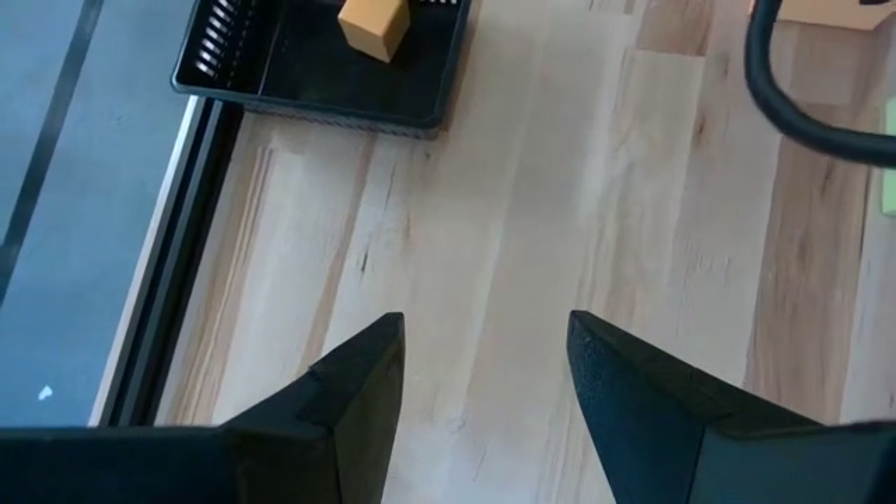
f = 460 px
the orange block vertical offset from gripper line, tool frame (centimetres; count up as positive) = 9.2
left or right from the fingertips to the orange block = left
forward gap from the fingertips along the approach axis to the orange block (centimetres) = 18.8
